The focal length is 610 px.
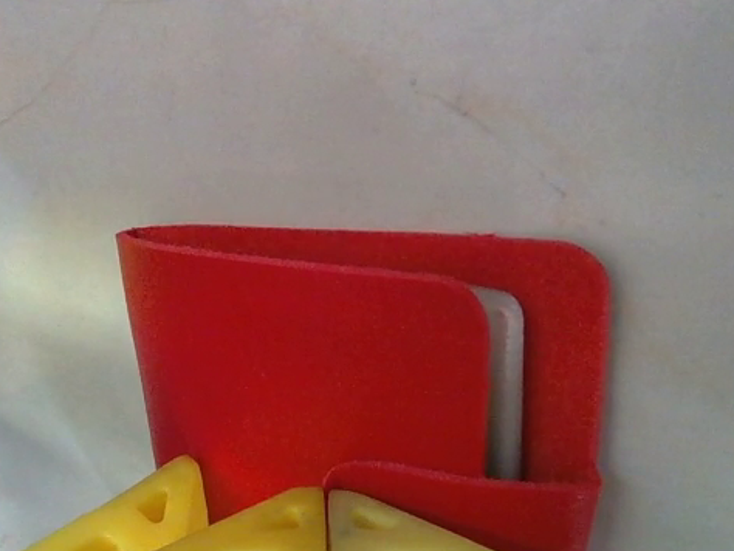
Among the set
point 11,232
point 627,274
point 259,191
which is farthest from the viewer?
point 11,232

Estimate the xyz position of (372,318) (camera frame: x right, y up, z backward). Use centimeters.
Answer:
(0.1, -0.6, -8.0)

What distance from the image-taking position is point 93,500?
15.1cm

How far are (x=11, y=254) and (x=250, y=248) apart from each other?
0.077 meters

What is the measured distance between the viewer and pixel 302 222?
9.5 cm

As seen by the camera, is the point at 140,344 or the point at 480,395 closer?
the point at 480,395

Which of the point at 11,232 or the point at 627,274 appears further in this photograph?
the point at 11,232

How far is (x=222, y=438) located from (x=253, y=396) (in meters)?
0.012

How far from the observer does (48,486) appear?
16.1cm

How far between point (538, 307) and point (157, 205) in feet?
0.230

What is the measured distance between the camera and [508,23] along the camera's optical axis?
0.240 feet

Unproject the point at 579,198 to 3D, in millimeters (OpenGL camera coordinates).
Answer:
(25, 9, -74)

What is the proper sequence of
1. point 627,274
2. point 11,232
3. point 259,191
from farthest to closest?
point 11,232 → point 259,191 → point 627,274

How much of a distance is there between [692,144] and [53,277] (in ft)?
0.410

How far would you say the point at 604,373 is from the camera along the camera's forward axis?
7.6 centimetres

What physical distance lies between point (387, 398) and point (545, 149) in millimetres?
37

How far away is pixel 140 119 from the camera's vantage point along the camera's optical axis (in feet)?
0.349

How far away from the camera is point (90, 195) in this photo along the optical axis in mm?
118

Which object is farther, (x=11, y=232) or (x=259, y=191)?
(x=11, y=232)

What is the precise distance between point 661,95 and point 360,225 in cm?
4.1

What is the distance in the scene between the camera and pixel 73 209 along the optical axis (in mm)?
123

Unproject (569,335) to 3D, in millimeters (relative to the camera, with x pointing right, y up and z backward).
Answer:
(24, -7, -76)

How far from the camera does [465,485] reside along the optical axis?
7.8 cm
